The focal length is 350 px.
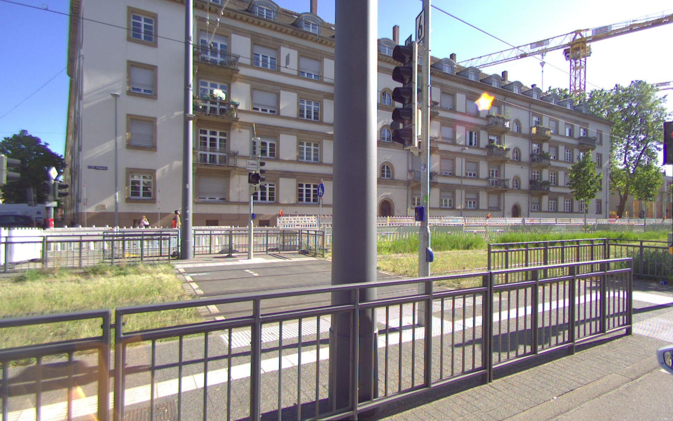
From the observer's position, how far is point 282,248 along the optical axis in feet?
46.4

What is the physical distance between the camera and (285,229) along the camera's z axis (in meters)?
14.2

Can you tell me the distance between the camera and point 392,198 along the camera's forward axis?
31185 mm

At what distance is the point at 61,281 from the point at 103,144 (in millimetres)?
16310

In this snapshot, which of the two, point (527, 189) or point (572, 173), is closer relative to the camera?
point (572, 173)

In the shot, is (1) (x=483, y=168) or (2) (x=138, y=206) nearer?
(2) (x=138, y=206)

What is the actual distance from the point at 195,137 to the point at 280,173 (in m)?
6.23

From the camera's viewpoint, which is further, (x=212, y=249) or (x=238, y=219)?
(x=238, y=219)

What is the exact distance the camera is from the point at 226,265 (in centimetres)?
999

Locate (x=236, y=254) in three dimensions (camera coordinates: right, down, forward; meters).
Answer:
(-3.79, 1.45, 12.69)

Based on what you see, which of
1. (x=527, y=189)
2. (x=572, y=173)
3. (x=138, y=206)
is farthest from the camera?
(x=527, y=189)

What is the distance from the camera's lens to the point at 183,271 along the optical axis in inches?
351

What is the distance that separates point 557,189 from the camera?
44601 millimetres

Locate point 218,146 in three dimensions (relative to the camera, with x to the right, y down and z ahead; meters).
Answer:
(-8.01, -4.22, 22.87)

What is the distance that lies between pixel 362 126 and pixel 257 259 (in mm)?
9707

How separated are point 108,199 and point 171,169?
154 inches

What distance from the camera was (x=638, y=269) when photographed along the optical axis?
9168 mm

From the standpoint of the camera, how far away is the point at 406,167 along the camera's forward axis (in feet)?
105

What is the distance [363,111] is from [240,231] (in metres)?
11.5

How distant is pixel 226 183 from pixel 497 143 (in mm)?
28697

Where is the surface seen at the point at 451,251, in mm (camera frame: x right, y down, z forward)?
(4806, 1571, 14797)

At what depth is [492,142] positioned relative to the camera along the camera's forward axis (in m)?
36.9

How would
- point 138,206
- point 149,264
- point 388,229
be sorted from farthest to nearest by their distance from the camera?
point 138,206 > point 388,229 > point 149,264
